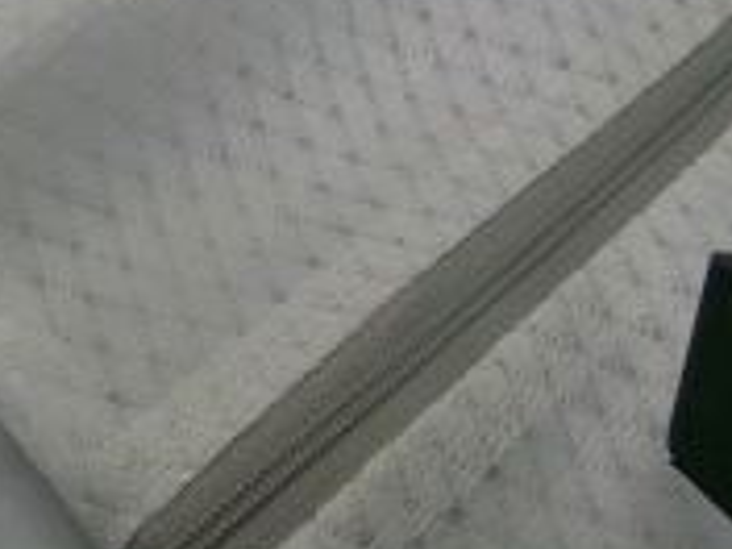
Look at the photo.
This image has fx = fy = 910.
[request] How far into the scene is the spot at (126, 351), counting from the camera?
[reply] Roughly 12.2cm from the viewpoint.
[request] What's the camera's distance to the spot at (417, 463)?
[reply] Roughly 12.0cm from the viewpoint.
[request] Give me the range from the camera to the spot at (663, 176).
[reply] I'd estimate 14.8cm.
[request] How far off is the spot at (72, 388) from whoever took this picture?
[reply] Its depth is about 11.8cm.
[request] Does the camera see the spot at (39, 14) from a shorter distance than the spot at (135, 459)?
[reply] no
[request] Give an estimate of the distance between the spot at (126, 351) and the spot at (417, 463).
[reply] Best guess: 4.2cm.
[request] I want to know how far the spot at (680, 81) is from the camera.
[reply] About 15.6cm.
